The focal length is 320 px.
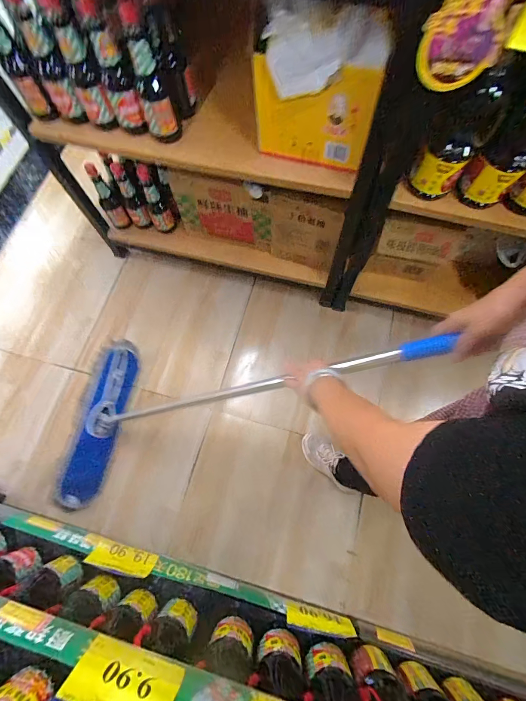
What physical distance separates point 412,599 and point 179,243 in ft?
5.16

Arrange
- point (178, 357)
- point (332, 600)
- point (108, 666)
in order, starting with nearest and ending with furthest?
point (108, 666) < point (332, 600) < point (178, 357)

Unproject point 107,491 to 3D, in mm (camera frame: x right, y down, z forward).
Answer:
(-562, 509, 1160)

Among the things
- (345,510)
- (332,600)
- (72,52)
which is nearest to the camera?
(72,52)

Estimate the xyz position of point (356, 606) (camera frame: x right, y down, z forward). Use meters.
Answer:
(0.293, 0.807, 1.009)

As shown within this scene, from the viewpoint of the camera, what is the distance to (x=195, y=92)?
0.89 meters

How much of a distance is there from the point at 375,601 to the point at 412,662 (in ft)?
0.59

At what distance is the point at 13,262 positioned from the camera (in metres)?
1.74

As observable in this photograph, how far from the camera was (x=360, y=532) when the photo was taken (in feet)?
3.76

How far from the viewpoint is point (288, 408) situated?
1238 millimetres

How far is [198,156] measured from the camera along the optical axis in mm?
952

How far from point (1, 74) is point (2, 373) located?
1.11 metres

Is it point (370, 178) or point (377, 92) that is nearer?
point (377, 92)

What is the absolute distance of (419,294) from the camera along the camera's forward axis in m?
1.35

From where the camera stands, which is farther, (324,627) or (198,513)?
(198,513)

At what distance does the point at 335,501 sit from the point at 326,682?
514 mm

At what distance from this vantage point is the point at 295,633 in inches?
33.02

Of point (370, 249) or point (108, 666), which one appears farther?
point (370, 249)

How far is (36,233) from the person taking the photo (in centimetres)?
175.3

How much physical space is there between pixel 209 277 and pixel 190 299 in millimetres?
130

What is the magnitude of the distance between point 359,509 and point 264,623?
478mm

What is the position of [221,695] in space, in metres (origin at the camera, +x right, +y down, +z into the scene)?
(-0.075, 0.632, 0.587)

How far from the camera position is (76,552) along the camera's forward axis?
0.95 metres
